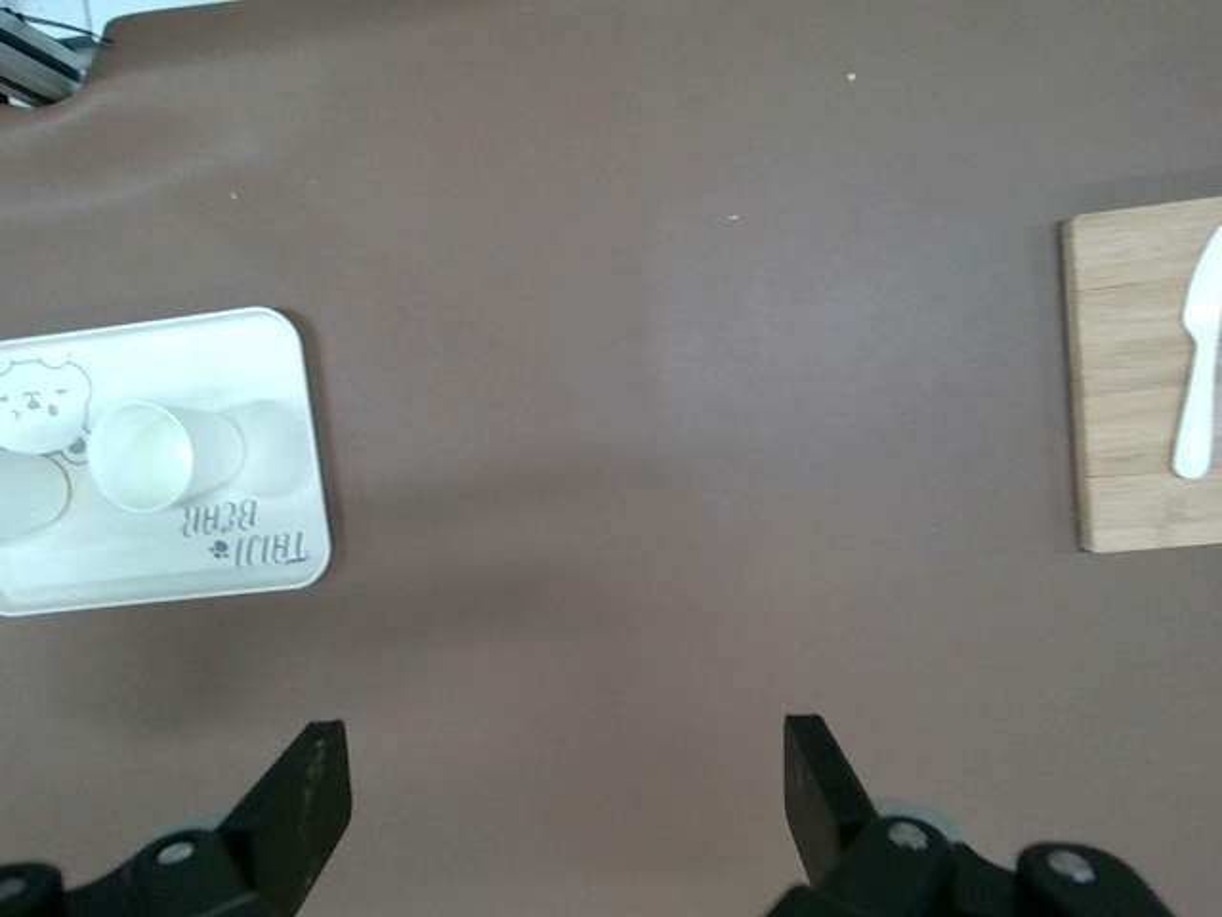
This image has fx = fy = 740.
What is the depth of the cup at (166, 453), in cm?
57.0
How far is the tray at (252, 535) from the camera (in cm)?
59.3
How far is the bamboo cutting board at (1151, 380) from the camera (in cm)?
51.7
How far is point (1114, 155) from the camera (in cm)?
51.2
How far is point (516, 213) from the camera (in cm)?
54.9
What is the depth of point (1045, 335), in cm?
52.6
